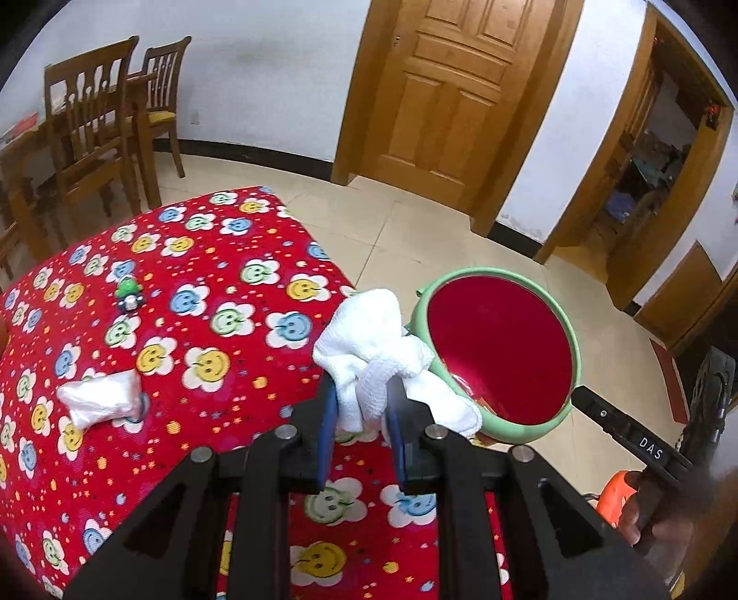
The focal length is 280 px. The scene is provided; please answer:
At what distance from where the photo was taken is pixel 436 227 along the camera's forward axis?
4.895 ft

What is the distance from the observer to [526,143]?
1.093 metres

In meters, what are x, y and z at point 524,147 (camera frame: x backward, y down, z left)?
(-1.111, -0.799, -0.806)

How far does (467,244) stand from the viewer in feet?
4.768

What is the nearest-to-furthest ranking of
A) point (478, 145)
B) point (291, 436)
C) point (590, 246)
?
1. point (291, 436)
2. point (478, 145)
3. point (590, 246)

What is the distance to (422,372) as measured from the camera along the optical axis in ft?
0.406

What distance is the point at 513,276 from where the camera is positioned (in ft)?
1.225

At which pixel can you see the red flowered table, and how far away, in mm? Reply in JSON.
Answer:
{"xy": [231, 323], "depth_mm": 212}

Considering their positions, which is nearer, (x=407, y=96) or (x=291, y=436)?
(x=291, y=436)

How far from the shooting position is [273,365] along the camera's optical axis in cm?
19.7

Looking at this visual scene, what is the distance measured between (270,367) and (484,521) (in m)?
0.179

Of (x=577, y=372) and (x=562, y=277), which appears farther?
(x=562, y=277)

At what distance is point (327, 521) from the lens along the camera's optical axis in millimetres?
132

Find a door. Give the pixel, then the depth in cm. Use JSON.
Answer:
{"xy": [452, 93], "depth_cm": 119.1}

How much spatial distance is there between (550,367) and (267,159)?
5.984ft

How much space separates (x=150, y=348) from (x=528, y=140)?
1594 millimetres

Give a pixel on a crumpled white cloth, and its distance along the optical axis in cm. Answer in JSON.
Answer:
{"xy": [374, 351], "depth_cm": 11.4}

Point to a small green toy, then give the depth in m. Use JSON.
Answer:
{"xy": [129, 291], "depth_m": 0.193}

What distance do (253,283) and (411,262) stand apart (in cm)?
106.0

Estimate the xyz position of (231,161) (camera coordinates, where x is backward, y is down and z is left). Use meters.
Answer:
(-1.601, -0.984, 0.914)

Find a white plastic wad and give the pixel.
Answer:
(99, 399)

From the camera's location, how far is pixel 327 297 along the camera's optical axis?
0.820 ft
